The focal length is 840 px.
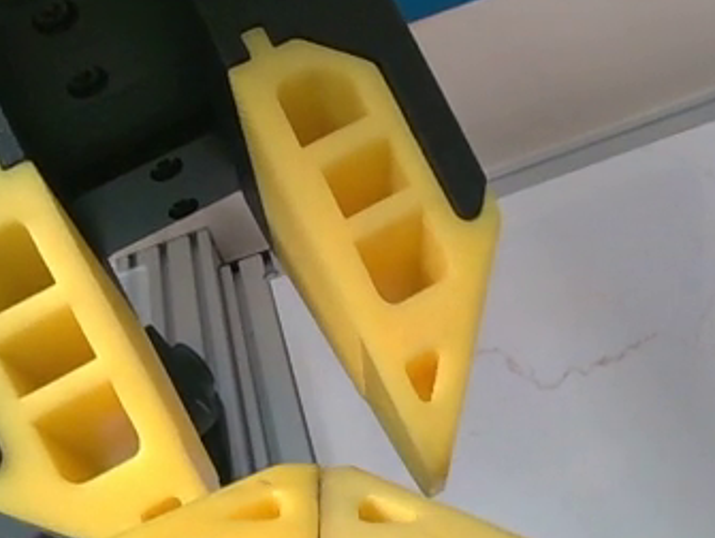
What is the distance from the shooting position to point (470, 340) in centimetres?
11.5

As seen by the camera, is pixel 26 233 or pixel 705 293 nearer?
pixel 26 233

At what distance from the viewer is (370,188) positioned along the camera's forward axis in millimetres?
122

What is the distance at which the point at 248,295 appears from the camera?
69.9cm

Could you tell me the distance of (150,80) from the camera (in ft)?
0.445

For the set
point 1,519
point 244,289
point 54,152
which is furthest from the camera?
point 244,289

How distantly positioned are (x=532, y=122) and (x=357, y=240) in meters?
0.716

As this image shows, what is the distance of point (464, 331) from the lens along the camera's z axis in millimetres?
114

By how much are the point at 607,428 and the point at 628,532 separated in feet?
0.225

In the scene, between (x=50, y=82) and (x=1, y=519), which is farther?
(x=1, y=519)

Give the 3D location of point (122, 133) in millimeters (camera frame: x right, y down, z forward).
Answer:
(-41, -23, 142)

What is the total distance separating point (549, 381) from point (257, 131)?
461mm

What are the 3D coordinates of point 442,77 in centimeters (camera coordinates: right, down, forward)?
(7.6, -17.0, 74.2)

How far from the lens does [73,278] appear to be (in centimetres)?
10.5

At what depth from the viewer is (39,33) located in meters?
0.118

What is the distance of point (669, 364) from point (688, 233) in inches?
4.97

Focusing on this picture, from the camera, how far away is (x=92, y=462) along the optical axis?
113 mm

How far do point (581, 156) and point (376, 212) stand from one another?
0.658 metres

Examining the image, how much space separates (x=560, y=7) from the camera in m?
0.731

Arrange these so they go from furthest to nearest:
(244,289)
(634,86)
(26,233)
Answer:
(634,86) > (244,289) > (26,233)

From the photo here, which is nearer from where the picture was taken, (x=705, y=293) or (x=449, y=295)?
(x=449, y=295)

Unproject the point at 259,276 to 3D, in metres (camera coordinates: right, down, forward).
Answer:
(-0.085, 0.006, 0.720)
